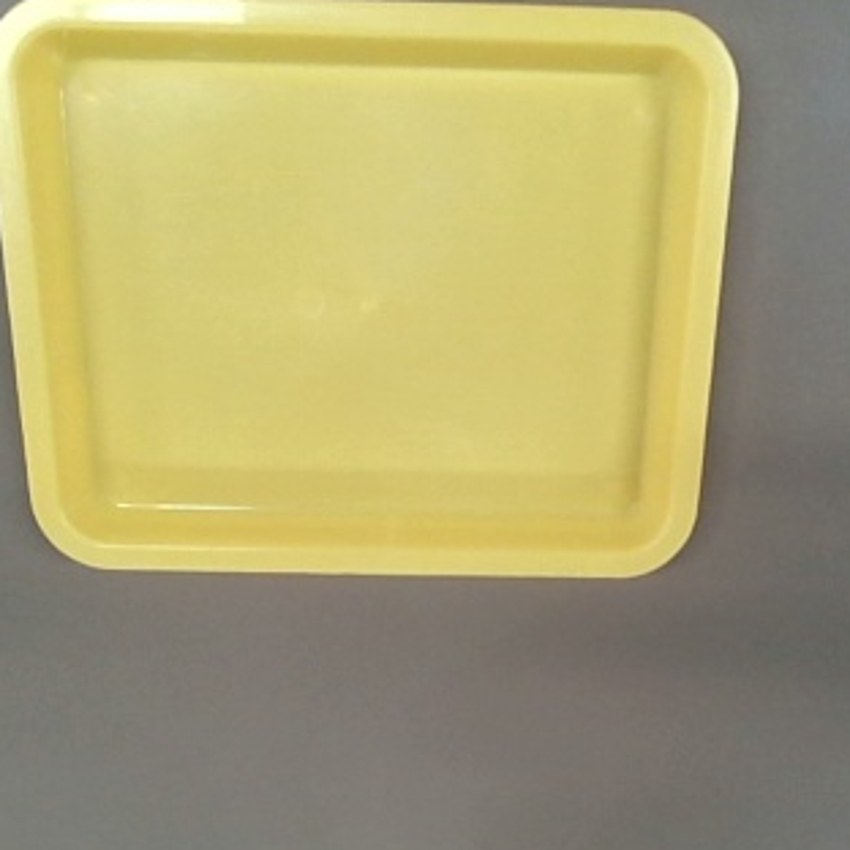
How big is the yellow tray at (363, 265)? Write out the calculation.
True span ≈ 33.5 cm
Edges: (5, 280), (719, 292)
Span in pixels = √((719 − 5)² + (292 − 280)²) = 714 px
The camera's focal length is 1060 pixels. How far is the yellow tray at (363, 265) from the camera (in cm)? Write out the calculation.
Distance from the camera = focal length × true span ÷ span in pixels = 1060 × 33.5 ÷ 714 = 49.7 cm
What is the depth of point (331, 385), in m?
0.536
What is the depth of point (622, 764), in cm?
61.1
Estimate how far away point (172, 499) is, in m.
0.555
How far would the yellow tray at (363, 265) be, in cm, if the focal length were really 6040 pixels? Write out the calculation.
Distance from the camera = focal length × true span ÷ span in pixels = 6040 × 33.5 ÷ 714 = 283.4 cm
